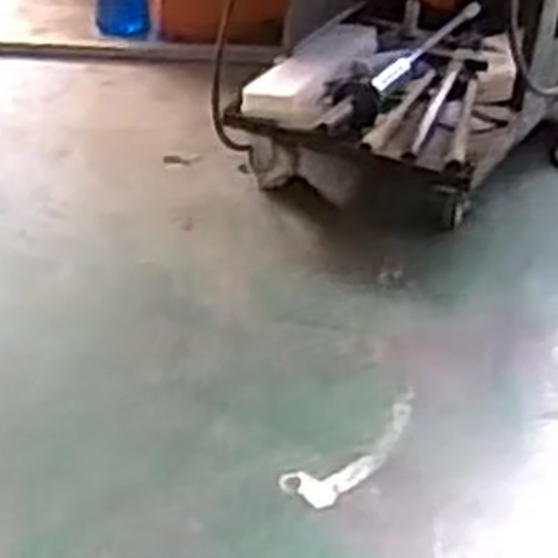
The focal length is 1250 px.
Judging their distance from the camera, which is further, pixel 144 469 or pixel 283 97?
pixel 283 97

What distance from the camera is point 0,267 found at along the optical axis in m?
1.69

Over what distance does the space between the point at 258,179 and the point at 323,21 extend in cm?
34.4

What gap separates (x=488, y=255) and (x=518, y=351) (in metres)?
0.20

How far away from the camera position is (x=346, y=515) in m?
1.38

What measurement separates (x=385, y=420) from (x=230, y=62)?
63.1 centimetres

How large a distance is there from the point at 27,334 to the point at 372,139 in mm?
595

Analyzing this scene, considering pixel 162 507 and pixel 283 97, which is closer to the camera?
pixel 162 507

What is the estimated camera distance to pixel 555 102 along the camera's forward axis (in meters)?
1.92

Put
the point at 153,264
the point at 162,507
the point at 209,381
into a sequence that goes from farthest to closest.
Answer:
the point at 153,264
the point at 209,381
the point at 162,507

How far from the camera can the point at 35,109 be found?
6.931 feet

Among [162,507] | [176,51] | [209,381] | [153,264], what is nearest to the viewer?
[162,507]

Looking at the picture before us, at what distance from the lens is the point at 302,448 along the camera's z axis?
57.03 inches

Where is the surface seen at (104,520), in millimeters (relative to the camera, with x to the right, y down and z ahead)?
(-185, 252, 1345)

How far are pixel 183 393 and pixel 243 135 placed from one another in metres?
0.55

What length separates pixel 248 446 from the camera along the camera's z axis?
1.44 metres

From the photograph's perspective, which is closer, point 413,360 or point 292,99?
point 413,360

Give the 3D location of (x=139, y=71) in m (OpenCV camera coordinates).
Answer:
(-0.249, -0.371, 2.207)

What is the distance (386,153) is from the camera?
1817 mm

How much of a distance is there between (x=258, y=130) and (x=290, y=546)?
2.331 feet

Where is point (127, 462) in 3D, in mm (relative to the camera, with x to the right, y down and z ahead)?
(-169, 201, 1408)

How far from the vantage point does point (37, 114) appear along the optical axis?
2.09 metres

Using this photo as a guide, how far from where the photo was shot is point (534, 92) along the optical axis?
72.71 inches
